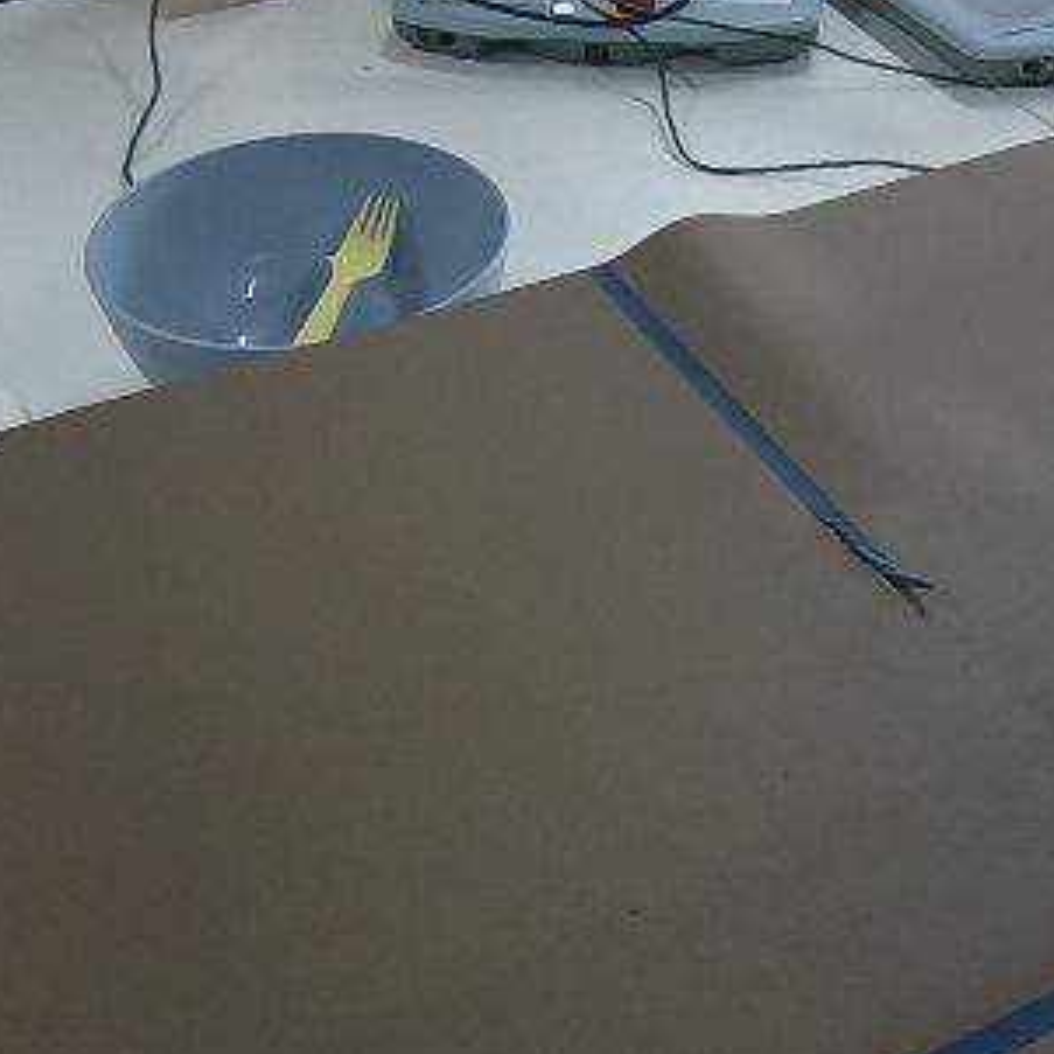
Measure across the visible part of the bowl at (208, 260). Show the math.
Real size ≈ 19.5 cm
Edges: (95, 293), (494, 186)
Size in pixels = √((494 - 95)² + (293 - 186)²) = 413 px
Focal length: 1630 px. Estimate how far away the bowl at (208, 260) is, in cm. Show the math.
Depth = focal length · real size / size in pixels = 1630 · 19.5 / 413 = 77.0 cm
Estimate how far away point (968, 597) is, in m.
0.561
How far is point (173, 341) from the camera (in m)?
0.693
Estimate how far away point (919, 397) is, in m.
0.648
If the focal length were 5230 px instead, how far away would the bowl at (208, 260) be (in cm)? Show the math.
Depth = focal length · real size / size in pixels = 5230 · 19.5 / 413 = 246.9 cm
